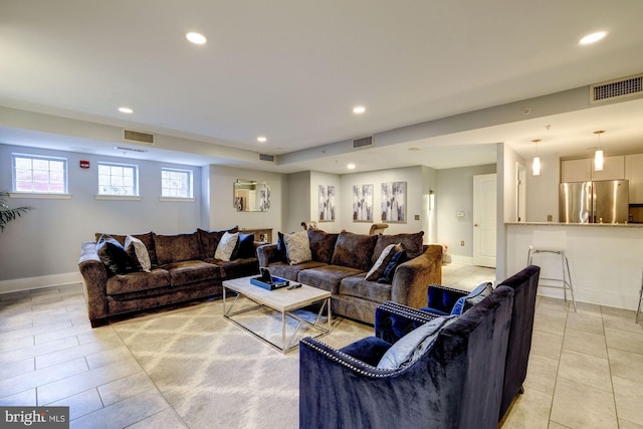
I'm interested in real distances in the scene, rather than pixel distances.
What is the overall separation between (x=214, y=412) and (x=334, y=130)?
3.93 metres

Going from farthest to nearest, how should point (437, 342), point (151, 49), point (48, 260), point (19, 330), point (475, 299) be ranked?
point (48, 260), point (19, 330), point (151, 49), point (475, 299), point (437, 342)

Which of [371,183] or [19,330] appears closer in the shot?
[19,330]

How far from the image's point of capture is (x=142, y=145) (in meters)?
4.52

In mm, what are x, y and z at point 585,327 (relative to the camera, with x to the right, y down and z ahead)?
(2923, 1247, 3123)

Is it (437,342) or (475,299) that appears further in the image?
(475,299)

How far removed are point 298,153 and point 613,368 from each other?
546 centimetres

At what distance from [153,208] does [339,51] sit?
522 cm

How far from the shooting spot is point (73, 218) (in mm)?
4980

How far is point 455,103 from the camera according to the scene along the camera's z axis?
3428 mm

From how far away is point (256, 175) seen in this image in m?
7.14

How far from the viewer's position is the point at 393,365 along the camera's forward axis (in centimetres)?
114

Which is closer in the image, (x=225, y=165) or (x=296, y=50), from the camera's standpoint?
(x=296, y=50)

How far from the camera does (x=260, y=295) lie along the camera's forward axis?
9.40ft

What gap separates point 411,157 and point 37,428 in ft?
18.8

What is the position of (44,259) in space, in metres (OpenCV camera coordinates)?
(-4.66, 0.76, 4.75)

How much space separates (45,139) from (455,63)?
5412mm

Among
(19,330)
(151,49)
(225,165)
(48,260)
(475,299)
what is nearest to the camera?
(475,299)

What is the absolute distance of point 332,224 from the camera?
7875 millimetres

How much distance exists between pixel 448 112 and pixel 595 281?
313cm

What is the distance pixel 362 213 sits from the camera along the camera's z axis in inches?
297

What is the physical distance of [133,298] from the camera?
3.40 meters

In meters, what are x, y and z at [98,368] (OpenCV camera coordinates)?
(-1.82, 1.26, 2.31)
